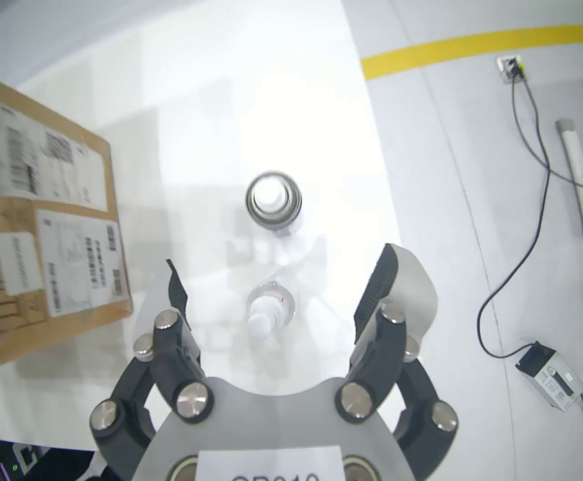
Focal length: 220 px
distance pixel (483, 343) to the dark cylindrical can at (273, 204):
0.980 metres
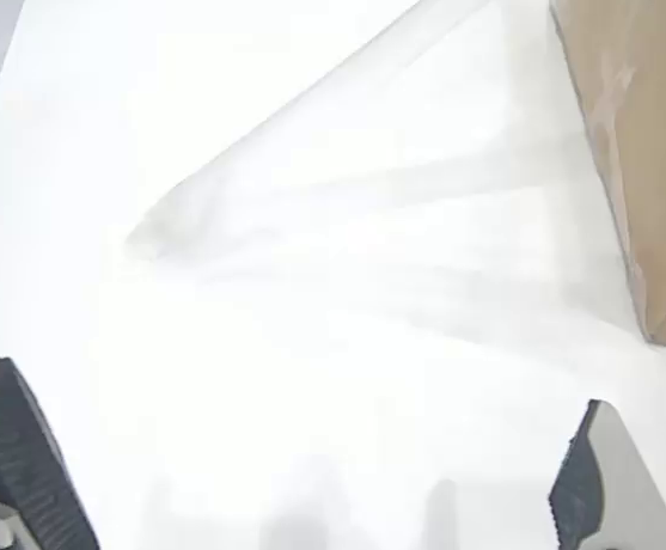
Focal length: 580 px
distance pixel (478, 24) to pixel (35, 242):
0.289 metres
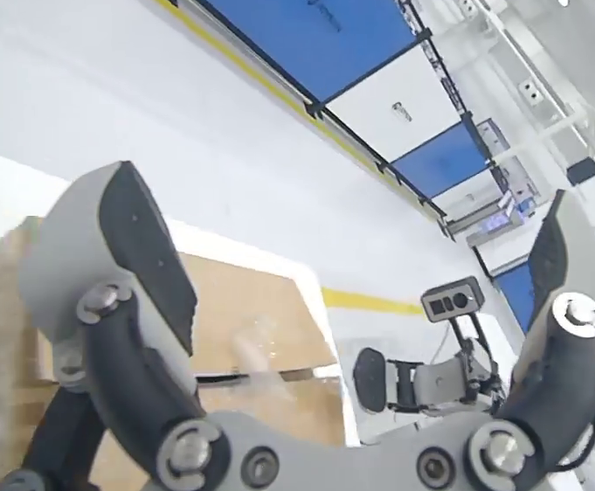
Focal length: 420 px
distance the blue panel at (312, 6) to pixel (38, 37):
1.668 metres
